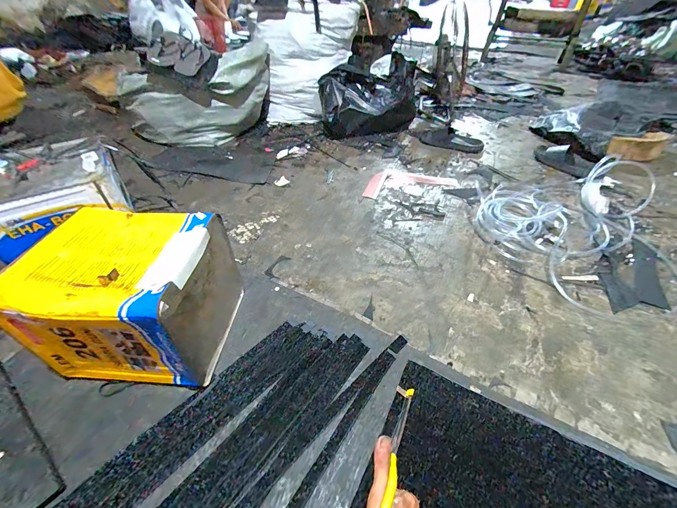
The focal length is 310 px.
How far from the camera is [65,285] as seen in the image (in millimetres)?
464

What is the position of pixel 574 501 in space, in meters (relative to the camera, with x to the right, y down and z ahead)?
(0.360, 0.377, 0.462)

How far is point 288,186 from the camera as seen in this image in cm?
109.7

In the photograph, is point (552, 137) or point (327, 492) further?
point (552, 137)

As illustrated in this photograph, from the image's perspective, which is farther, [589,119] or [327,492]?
[589,119]

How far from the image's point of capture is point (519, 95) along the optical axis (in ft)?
6.118

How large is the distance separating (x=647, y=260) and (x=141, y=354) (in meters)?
1.232

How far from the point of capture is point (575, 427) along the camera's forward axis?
534mm

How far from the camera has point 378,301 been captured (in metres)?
0.742

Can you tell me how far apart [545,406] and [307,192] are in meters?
0.856

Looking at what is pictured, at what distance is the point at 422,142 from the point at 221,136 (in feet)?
2.897

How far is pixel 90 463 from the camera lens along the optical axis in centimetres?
48.5

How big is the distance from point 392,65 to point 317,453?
1.576 m

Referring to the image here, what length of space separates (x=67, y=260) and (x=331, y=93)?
3.750ft

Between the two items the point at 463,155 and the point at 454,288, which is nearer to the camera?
the point at 454,288

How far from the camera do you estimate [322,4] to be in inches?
51.15

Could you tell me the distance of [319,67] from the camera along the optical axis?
1.391m

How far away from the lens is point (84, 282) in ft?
1.573

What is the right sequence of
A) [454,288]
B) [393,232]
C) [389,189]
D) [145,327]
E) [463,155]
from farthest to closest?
[463,155] → [389,189] → [393,232] → [454,288] → [145,327]

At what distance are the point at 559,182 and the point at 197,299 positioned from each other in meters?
1.279

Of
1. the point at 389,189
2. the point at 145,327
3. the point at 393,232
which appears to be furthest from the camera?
the point at 389,189

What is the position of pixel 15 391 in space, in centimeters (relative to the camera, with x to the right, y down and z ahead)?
(-55.3, 23.5, 54.3)

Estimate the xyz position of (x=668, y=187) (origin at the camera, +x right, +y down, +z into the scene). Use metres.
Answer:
(1.170, -0.235, 1.067)
